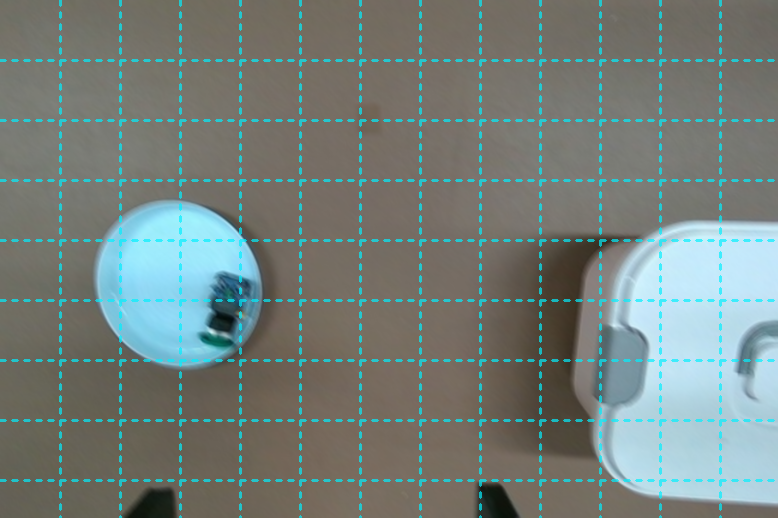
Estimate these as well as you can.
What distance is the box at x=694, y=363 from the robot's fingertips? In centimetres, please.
~38.0 cm.
